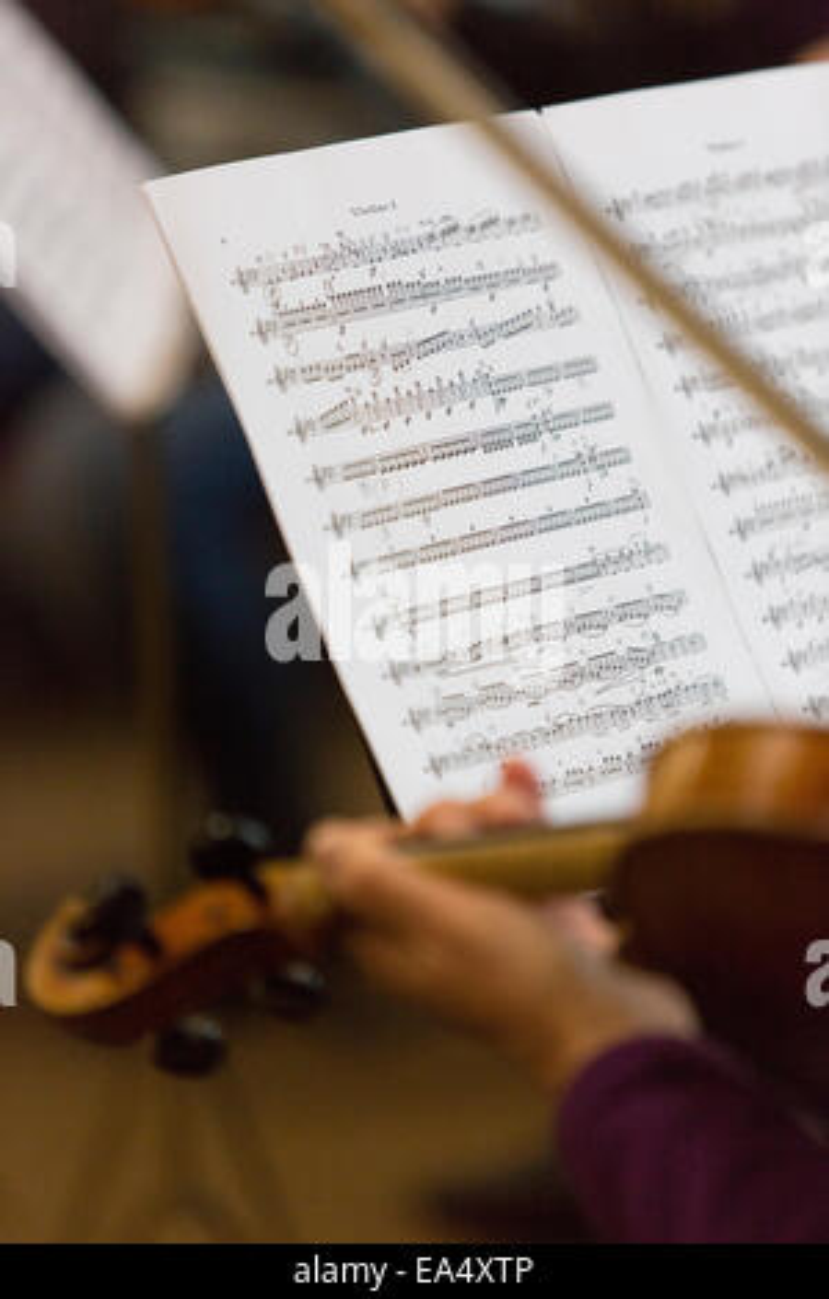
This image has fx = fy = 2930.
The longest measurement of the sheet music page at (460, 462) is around 26.1 centimetres.
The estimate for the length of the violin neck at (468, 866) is 11.9 centimetres.
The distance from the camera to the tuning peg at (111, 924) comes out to 100.4 centimetres.
